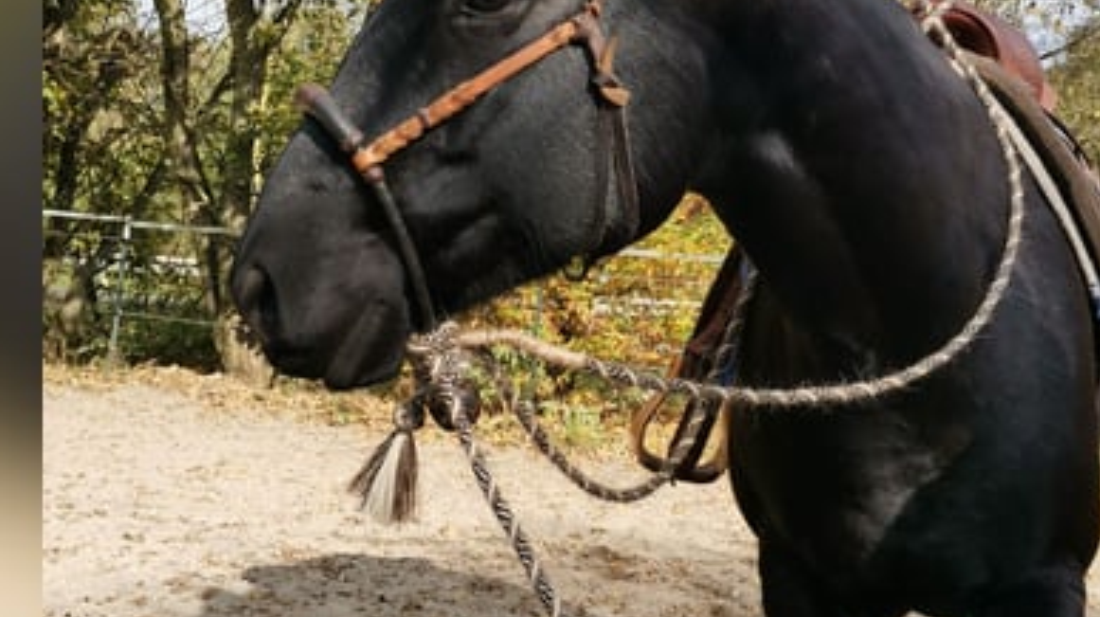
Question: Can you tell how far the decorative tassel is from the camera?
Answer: 1.40 meters

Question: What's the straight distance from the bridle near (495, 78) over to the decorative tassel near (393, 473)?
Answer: 0.41 meters

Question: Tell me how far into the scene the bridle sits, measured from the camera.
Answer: 1.21 meters

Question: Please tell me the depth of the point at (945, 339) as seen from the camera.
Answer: 1.41 meters

